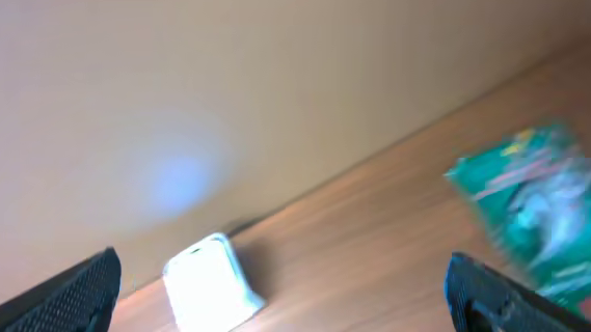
In the direction the gripper is pointing, how far off is the bluish glow seen at [177, 181]?
A) 144 mm
B) 357 mm
C) 226 mm
D) 91 mm
B)
How far left or right should I steer the arm to line up with the green packet seen at [535, 219]?
A) left 309 mm
B) right 309 mm
B)
Which way to the bluish glow seen at [177, 181] from the tool tip, left or right?
A) left
B) right
A)
Depth of the green packet seen at [535, 219] from the viewer?
A) 692 mm
B) 410 mm
C) 243 mm
D) 144 mm
B)
